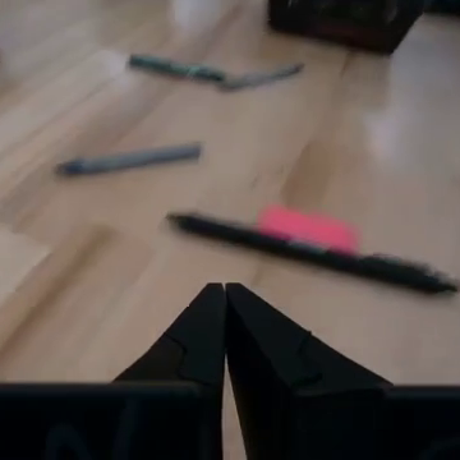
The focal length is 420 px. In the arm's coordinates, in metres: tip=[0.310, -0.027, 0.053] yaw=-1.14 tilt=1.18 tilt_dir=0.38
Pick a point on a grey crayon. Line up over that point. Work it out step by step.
Grey crayon: at (129, 159)
Going straight down, the gripper lands at: (199, 412)
Offset right in the picture: about -0.042 m
Offset up in the picture: about 0.150 m
Picture right, in the arm's axes = (cos(yaw), sin(yaw)) = (cos(-1.14), sin(-1.14)) = (0.418, -0.909)
Picture up, in the arm's axes = (-sin(yaw), cos(yaw)) = (0.909, 0.418)
Move = offset right * picture right + offset up * picture up = -0.042 * (0.418, -0.909) + 0.150 * (0.909, 0.418) = (0.119, 0.101) m
Target = tip + move = (0.310, -0.027) + (0.119, 0.101) = (0.429, 0.074) m
Length of the move = sqrt(0.119^2 + 0.101^2) = 0.156 m
Lined up before moving (within 0.02 m)? 0.156 >= 0.02, so no
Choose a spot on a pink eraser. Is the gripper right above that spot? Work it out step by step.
Pink eraser: at (307, 229)
Going straight down, the gripper lands at: (199, 412)
Offset right in the picture: about 0.056 m
Offset up in the picture: about 0.092 m
Picture right, in the arm's axes = (cos(yaw), sin(yaw)) = (cos(-1.14), sin(-1.14)) = (0.418, -0.909)
Picture up, in the arm's axes = (-sin(yaw), cos(yaw)) = (0.909, 0.418)
Move = offset right * picture right + offset up * picture up = 0.056 * (0.418, -0.909) + 0.092 * (0.909, 0.418) = (0.107, -0.012) m
Target = tip + move = (0.310, -0.027) + (0.107, -0.012) = (0.417, -0.039) m
Length of the move = sqrt(0.107^2 + (-0.012)^2) = 0.108 m
Lined up (within 0.02 m)? 0.108 >= 0.02, so no
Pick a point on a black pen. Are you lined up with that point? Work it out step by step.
Black pen: at (311, 253)
Going straight down, the gripper lands at: (199, 412)
Offset right in the picture: about 0.055 m
Offset up in the picture: about 0.076 m
Picture right, in the arm's axes = (cos(yaw), sin(yaw)) = (cos(-1.14), sin(-1.14)) = (0.418, -0.909)
Picture up, in the arm's axes = (-sin(yaw), cos(yaw)) = (0.909, 0.418)
Move = offset right * picture right + offset up * picture up = 0.055 * (0.418, -0.909) + 0.076 * (0.909, 0.418) = (0.092, -0.018) m
Target = tip + move = (0.310, -0.027) + (0.092, -0.018) = (0.402, -0.045) m
Length of the move = sqrt(0.092^2 + (-0.018)^2) = 0.094 m
Lined up (within 0.02 m)? 0.094 >= 0.02, so no
